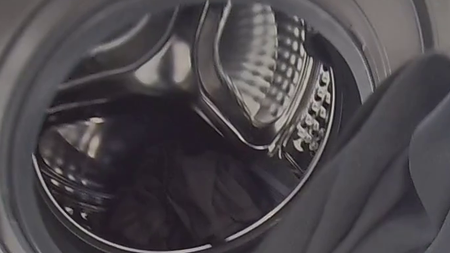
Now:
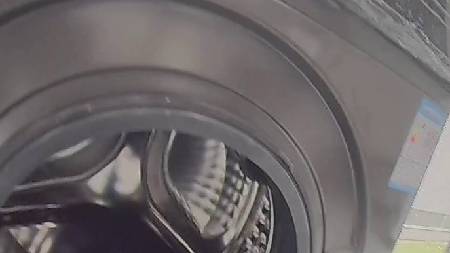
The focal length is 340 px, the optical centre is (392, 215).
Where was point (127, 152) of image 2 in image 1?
[176, 40]
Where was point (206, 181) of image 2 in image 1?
[254, 69]
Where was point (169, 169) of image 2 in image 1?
[219, 56]
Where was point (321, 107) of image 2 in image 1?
out of view
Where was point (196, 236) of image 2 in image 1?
[248, 124]
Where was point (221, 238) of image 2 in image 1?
[272, 126]
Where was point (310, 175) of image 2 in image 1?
[381, 55]
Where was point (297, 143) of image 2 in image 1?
[371, 19]
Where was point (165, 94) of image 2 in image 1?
out of view
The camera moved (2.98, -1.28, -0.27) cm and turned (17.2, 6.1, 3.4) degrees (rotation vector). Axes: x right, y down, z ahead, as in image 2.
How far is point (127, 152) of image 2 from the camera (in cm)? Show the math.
In image 1: (176, 40)
Lens distortion: too large to triangulate
Depth by eye ~ 40.4 cm
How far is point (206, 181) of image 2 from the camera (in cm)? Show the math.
In image 1: (254, 69)
Lens distortion: too large to triangulate
Depth by eye ~ 54.3 cm
